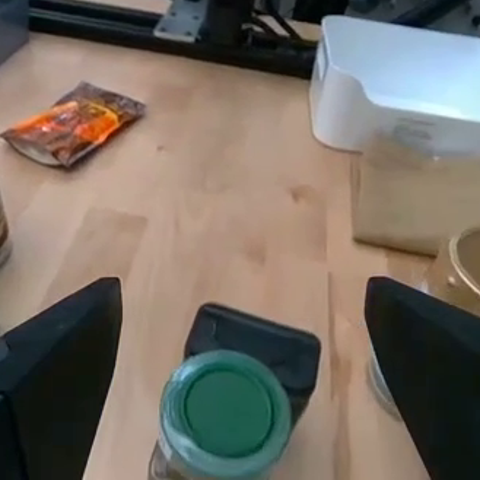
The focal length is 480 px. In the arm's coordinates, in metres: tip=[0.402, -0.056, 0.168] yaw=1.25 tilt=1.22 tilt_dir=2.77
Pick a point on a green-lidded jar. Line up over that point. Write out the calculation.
Green-lidded jar: at (226, 423)
Where the gripper would land: (202, 434)
Error right in the picture ~ 0.008 m
Error up in the picture ~ 0.005 m
Picture right, in the arm's axes = (cos(yaw), sin(yaw)) = (cos(1.25), sin(1.25)) = (0.315, 0.949)
Picture up, in the arm's axes = (-sin(yaw), cos(yaw)) = (-0.949, 0.315)
Move = error right * picture right + error up * picture up = 0.008 * (0.315, 0.949) + 0.005 * (-0.949, 0.315) = (-0.002, 0.009) m
Goal = tip + move = (0.402, -0.056) + (-0.002, 0.009) = (0.400, -0.047) m
Distance to move = sqrt((-0.002)**2 + 0.009**2) = 0.009 m
Lined up to begin with (within 0.02 m)? 0.009 < 0.02, so yes
